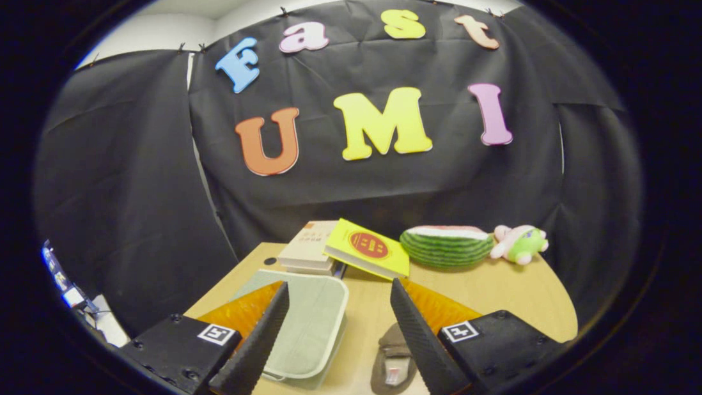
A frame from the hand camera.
what depth is the watermelon-slice toy at (446, 245) at
(in cm) Round it. Answer: 52cm.
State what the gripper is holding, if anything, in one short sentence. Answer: The gripper is not holding anything.
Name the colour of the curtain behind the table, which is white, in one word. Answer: Black
how far away is the tilted yellow book at (367, 250) from the camera in this shot
(in cm) Round it. Answer: 58cm.
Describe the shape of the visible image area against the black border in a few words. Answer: Rounded, like a fisheye view
